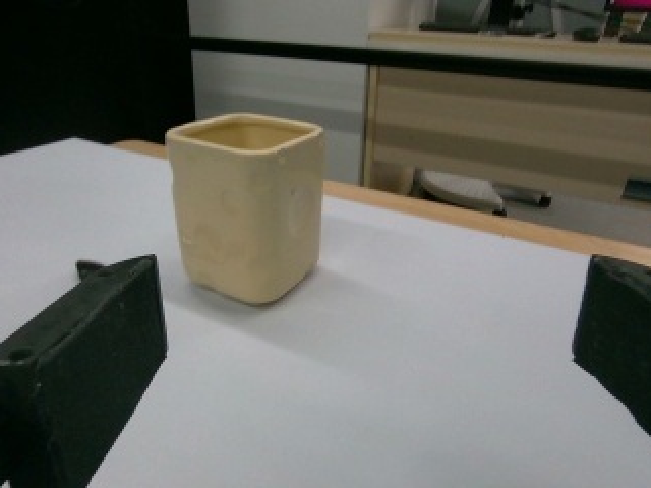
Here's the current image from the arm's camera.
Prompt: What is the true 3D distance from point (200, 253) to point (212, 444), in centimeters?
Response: around 12.7 centimeters

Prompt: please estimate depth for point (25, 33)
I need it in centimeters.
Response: around 108.7 centimeters

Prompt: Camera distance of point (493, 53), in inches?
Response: around 45.8 inches

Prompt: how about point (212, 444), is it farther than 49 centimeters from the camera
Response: no

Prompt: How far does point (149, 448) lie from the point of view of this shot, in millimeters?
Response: around 200 millimeters

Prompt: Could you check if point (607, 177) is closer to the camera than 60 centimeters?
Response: no

